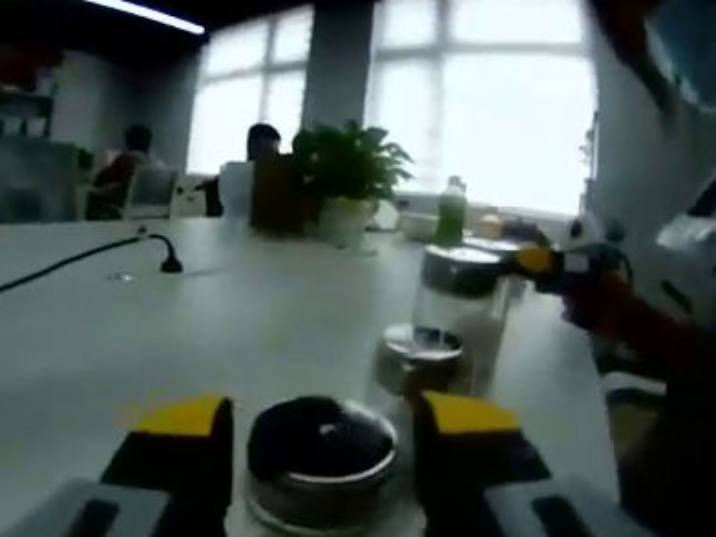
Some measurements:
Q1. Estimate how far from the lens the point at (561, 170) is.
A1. 2.18 metres

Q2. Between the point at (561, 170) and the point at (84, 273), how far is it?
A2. 2.53 metres

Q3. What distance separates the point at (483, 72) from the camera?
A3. 2.35 metres

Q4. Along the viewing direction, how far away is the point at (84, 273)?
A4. 0.46 metres

